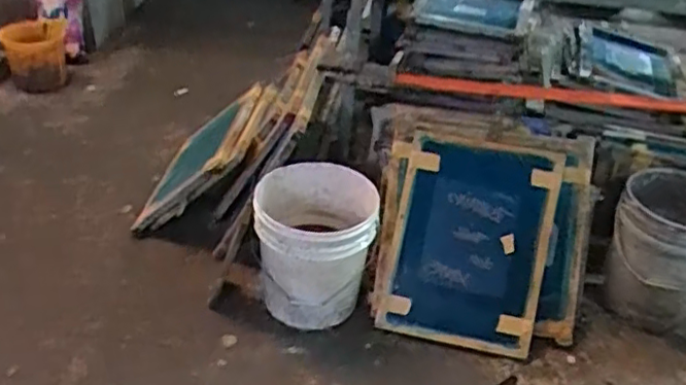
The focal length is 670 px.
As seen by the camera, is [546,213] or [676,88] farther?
[676,88]

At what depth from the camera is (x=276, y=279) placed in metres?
1.78

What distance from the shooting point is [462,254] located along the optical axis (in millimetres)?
1883

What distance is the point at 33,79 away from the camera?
2629 millimetres

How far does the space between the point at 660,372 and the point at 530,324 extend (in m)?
0.38

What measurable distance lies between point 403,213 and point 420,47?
2.252ft

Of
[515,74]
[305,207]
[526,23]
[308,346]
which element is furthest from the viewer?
[526,23]

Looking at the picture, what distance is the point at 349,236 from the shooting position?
1723 millimetres

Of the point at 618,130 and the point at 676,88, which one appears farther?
the point at 676,88

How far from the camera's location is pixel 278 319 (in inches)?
73.87

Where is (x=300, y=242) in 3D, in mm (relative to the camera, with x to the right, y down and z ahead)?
(-108, 127, 1698)

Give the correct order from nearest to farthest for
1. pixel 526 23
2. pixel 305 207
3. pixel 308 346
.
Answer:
pixel 308 346 < pixel 305 207 < pixel 526 23

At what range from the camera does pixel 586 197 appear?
6.249 feet

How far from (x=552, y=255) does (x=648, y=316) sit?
0.37 meters

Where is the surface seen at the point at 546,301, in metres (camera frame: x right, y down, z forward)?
(0.570, 0.304, 1.875)

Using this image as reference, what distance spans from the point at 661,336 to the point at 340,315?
0.97 meters

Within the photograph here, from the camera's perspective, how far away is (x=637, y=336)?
200.0cm

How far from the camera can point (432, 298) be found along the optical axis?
188.5 centimetres

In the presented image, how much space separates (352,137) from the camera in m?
2.54

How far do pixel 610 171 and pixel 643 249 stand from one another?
0.37 metres

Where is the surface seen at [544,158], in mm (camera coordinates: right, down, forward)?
(555, -95, 1844)

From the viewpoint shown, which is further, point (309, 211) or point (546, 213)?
point (309, 211)

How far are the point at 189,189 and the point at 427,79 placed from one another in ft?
2.75
